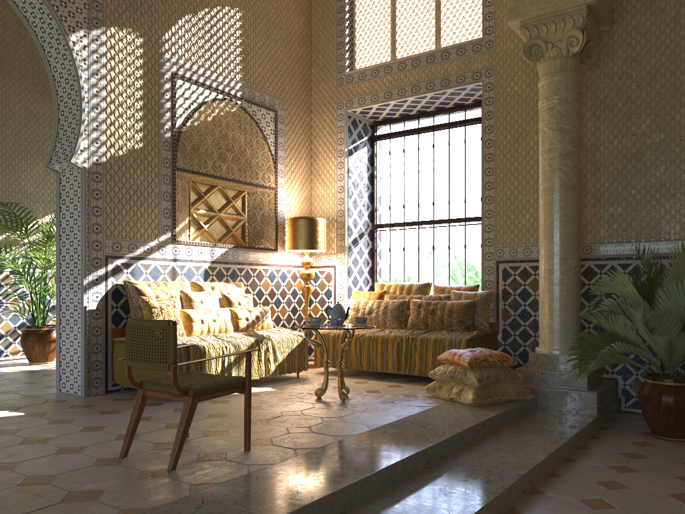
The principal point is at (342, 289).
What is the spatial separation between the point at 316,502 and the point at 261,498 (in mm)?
384

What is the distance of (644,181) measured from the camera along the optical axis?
861 cm

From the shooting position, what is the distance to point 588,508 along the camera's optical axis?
494 centimetres

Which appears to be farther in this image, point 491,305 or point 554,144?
point 491,305

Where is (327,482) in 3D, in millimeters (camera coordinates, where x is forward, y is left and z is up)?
(4492, 114, -1456)

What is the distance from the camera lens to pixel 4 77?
12.1 metres

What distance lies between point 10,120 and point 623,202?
38.4 ft

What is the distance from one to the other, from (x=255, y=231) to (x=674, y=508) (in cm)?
806

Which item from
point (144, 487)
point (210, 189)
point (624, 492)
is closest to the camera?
point (144, 487)

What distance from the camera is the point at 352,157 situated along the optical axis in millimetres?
11824

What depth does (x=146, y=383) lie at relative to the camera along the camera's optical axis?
5253 millimetres

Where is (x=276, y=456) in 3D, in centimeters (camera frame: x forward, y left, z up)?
(516, 57, -145)

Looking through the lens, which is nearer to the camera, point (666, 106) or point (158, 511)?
point (158, 511)

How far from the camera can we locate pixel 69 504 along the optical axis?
13.2 ft

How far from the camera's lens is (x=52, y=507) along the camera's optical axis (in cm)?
396

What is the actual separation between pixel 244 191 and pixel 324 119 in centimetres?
241

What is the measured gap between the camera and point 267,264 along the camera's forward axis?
11.1m

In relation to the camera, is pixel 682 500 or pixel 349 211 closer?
pixel 682 500

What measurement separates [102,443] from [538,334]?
6.70 m

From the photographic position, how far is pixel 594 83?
8991 mm

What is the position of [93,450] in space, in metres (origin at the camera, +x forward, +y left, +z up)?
(5.37, 2.25, -1.45)

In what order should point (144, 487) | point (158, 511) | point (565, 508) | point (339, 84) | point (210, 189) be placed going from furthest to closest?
point (339, 84) > point (210, 189) > point (565, 508) > point (144, 487) > point (158, 511)

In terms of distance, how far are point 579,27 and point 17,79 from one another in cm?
1085
